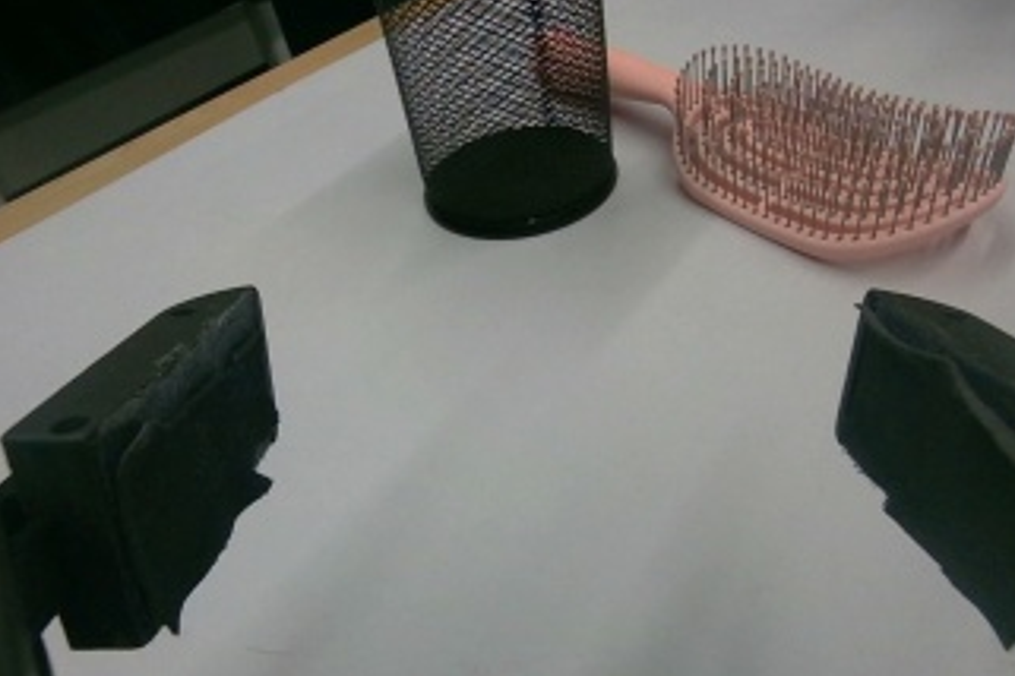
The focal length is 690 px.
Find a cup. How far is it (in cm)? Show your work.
Position in the image: (507, 99)
Edges: (405, 109), (607, 94)
Apparent size = sqrt((607 - 405)**2 + (109 - 94)**2) = 203 px
Actual size ~ 7.5 cm
Depth = focal length * actual size / apparent size = 690 * 7.5 / 203 = 25.5 cm
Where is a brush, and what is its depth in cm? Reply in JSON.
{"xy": [839, 162], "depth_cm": 24.4}
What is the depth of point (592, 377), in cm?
20.5
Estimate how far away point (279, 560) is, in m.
0.173
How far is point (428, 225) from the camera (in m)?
0.283
